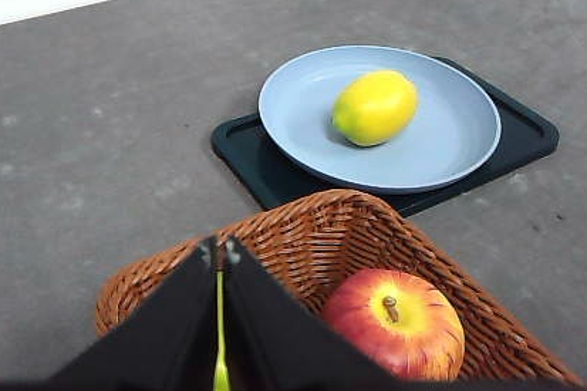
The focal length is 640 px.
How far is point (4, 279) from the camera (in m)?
0.453
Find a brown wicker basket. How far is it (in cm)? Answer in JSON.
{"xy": [324, 236], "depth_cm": 42.2}
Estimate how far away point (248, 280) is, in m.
0.109
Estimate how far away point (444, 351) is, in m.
0.316
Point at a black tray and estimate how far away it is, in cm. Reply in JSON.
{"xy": [273, 179], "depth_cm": 52.3}
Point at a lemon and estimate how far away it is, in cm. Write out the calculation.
Location: (377, 104)
Endpoints: (345, 137), (405, 77)
Span in pixels = √((405 - 345)² + (137 - 77)²) = 85 px
Actual span ≈ 6.9 cm
Distance = focal length · actual span / span in pixels = 640 · 6.9 / 85 = 52.0 cm
